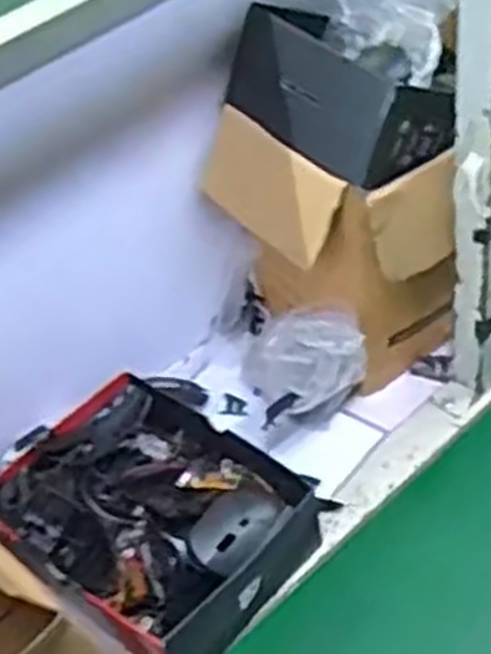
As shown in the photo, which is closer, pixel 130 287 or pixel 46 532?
pixel 46 532

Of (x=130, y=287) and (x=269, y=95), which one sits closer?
(x=269, y=95)

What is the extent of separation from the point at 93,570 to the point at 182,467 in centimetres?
11.8

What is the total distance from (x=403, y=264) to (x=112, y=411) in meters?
0.305

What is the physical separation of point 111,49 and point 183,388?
0.335 m

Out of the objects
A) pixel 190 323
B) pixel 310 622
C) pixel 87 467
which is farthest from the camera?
pixel 190 323

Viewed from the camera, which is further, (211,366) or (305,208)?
(211,366)

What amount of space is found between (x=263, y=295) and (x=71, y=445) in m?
0.286

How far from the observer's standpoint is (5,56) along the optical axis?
0.791 metres

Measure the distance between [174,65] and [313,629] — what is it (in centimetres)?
50.3

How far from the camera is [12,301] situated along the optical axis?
889 mm

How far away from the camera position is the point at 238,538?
78.7 centimetres

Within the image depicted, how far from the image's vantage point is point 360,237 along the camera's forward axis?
838 millimetres

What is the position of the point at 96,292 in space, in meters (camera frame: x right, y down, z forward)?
(-0.138, -0.031, 0.938)

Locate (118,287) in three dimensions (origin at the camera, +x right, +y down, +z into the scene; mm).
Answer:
(-119, -35, 949)

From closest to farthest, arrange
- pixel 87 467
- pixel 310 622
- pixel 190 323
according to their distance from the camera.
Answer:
1. pixel 310 622
2. pixel 87 467
3. pixel 190 323

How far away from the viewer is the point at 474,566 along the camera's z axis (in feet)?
2.665

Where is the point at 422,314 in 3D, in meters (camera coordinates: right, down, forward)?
(0.171, -0.012, 0.940)

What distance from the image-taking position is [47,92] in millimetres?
828

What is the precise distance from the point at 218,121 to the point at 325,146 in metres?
0.140

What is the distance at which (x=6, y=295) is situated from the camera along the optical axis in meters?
0.881

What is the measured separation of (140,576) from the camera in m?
0.794

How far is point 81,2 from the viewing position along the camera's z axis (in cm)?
81.5
